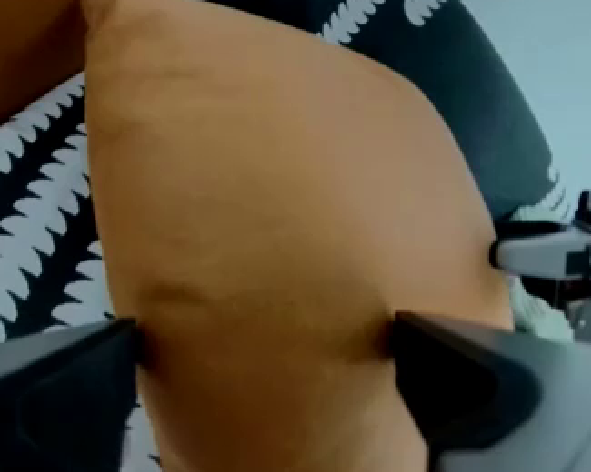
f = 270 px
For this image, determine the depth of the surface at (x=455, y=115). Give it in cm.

43.6 centimetres

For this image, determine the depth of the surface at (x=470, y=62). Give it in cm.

37.6 centimetres

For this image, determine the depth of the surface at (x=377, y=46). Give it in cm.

35.8 centimetres

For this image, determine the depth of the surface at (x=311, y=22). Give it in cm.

33.1 centimetres

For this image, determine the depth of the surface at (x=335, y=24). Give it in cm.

33.5 centimetres

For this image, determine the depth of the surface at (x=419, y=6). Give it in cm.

31.7 centimetres

